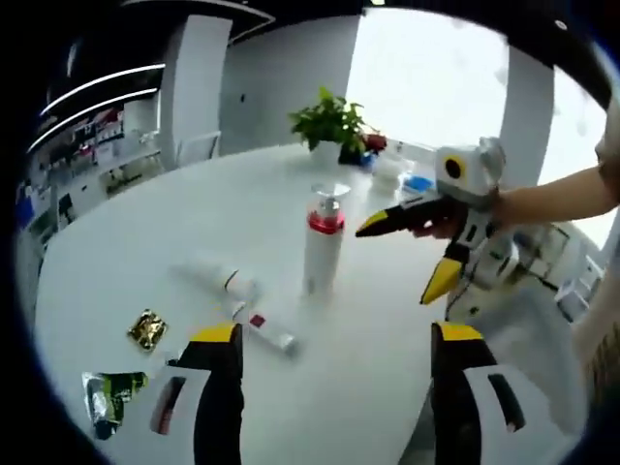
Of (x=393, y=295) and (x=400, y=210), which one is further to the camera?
(x=393, y=295)

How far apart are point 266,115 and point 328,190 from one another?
9.536ft

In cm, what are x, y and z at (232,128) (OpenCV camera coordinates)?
(-160.0, -179.1, 271.7)

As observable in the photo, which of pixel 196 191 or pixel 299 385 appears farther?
pixel 196 191

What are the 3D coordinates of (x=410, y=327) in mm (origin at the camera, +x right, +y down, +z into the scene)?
(121, 136, 272)

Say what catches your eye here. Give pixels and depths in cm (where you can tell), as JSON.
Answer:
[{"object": "smaller white bottle", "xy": [218, 276], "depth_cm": 27.8}, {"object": "gold sachet", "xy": [146, 329]}, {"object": "potted plant", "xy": [330, 124], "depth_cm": 81.5}, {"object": "round white table", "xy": [125, 232]}, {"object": "white pump bottle", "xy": [322, 247], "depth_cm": 24.6}, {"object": "slim white tube", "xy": [263, 327], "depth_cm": 22.0}]

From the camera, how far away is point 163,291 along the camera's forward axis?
0.822 feet

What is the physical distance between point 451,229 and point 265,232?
0.358 metres

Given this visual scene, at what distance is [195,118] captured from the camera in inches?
72.84

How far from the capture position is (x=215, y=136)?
105.0cm

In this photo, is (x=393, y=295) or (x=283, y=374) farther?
(x=393, y=295)

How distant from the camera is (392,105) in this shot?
180.7 cm

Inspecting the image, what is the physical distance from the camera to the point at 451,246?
7.06 inches

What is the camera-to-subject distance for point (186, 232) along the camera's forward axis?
38.9cm

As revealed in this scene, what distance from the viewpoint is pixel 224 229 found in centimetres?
42.2

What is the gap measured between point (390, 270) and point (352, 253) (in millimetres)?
85

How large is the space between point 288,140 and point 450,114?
206.7cm

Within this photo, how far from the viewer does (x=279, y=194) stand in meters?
0.613
